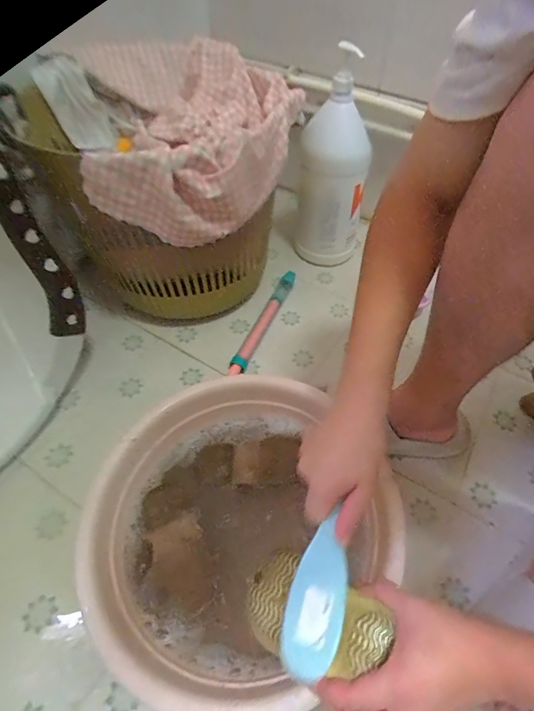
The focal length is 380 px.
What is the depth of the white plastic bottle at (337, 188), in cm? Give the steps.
Edges: (333, 88), (322, 266)
Real size: about 36.9 cm
Size in pixels = sqrt((333 - 322)^2 + (266 - 88)^2) = 178 px
Depth = focal length * real size / size in pixels = 380 * 36.9 / 178 = 78.8 cm
